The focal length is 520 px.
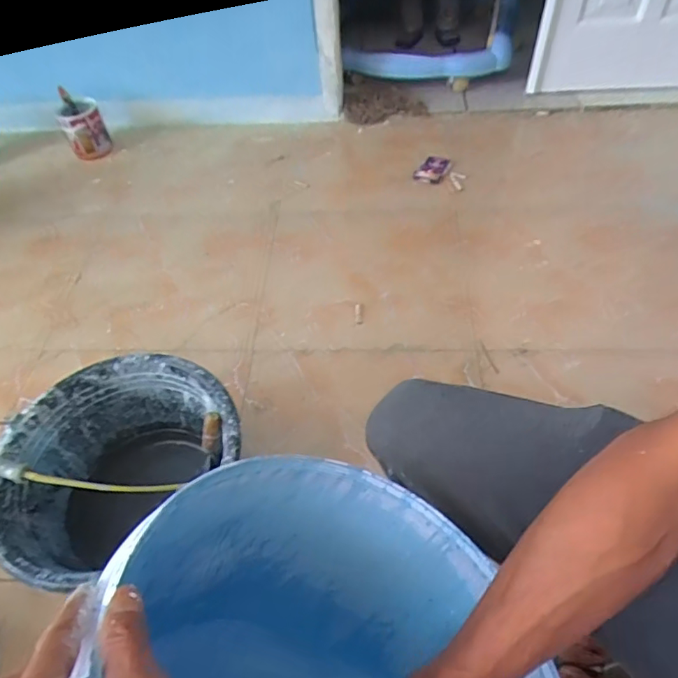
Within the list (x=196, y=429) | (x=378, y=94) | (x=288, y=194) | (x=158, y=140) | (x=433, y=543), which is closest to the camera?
(x=433, y=543)

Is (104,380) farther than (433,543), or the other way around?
(104,380)

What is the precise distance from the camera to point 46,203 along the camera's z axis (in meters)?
1.20

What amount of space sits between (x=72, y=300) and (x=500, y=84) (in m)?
1.32

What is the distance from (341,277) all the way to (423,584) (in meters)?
0.67

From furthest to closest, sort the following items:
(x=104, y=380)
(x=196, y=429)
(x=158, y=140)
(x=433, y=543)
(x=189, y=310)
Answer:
(x=158, y=140) → (x=189, y=310) → (x=196, y=429) → (x=104, y=380) → (x=433, y=543)

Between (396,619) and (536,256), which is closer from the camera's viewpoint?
(396,619)

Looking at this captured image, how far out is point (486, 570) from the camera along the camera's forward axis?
1.383 ft

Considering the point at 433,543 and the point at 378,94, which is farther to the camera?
the point at 378,94

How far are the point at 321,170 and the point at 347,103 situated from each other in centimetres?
38.5

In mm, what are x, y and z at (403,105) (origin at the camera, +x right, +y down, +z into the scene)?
(184, -665, 1470)

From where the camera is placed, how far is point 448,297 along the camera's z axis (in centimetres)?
102.4

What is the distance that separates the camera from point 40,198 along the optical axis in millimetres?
1199

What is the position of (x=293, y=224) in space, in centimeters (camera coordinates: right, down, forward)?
(-10.4, -26.1, 117.2)

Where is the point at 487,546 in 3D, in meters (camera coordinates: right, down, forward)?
(0.138, 0.193, 0.479)

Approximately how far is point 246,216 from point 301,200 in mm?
142

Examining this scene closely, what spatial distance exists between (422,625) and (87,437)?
1.741 ft

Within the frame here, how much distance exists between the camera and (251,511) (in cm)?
43.9

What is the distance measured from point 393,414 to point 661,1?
1359 mm

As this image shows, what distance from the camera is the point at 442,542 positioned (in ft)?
1.46

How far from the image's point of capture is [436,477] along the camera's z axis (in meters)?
0.49

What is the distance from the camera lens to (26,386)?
0.92 m

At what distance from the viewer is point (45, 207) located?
1194mm
